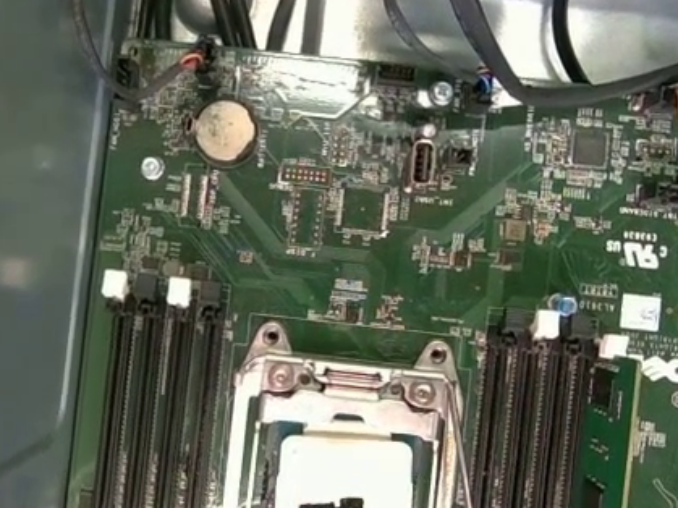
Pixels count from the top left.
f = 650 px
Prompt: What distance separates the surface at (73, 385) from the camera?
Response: Its depth is about 206 mm.

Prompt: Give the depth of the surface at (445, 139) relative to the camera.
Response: Somewhere near 220 mm.

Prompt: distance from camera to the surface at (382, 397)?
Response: Estimated at 210 mm.

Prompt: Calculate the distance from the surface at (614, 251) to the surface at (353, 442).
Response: 108 mm

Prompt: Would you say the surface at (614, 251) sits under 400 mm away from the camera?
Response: Yes.

